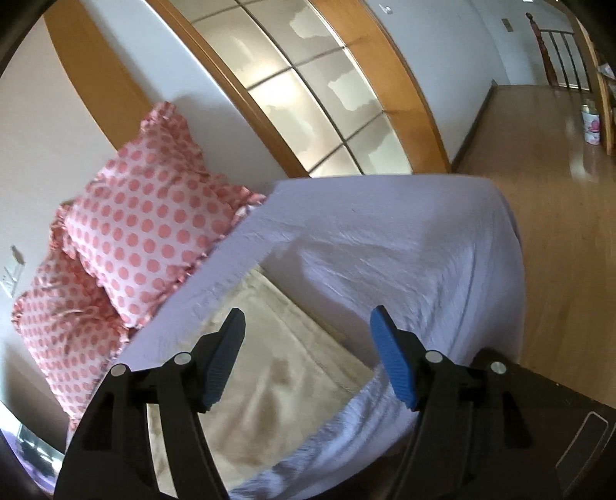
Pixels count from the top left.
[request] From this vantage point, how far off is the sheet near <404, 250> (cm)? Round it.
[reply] 18 centimeters.
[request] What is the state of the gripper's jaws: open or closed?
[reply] They are open.
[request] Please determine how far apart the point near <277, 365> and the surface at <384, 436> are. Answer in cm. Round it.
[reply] 10 centimeters.
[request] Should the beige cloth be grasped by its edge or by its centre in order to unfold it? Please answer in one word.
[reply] Edge
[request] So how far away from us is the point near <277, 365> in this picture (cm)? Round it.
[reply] 16 centimeters.
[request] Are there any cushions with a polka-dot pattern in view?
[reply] Yes, there are.
